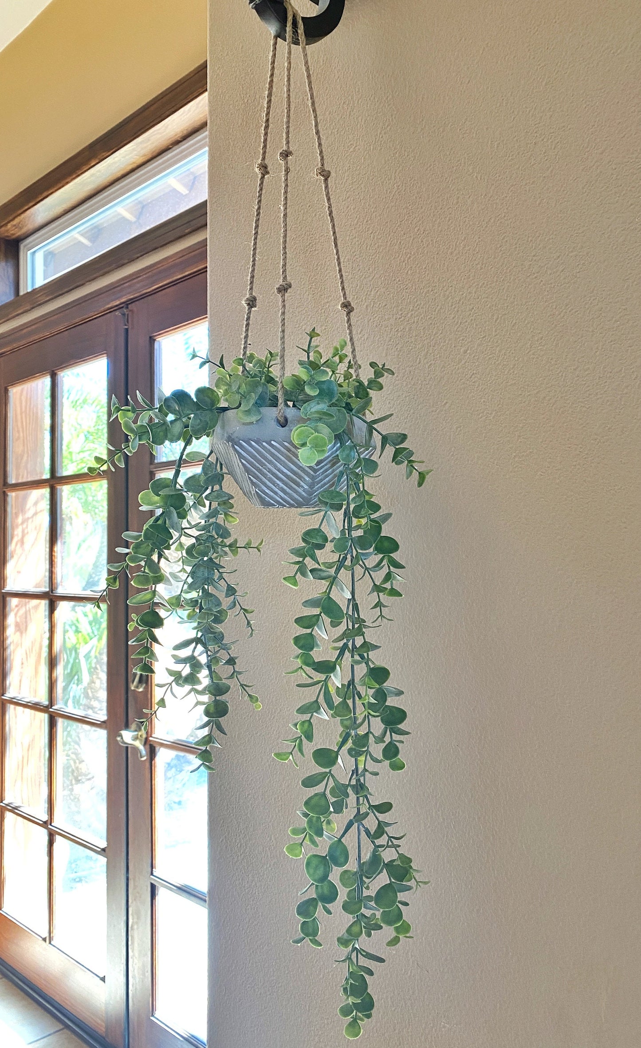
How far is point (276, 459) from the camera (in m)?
0.731
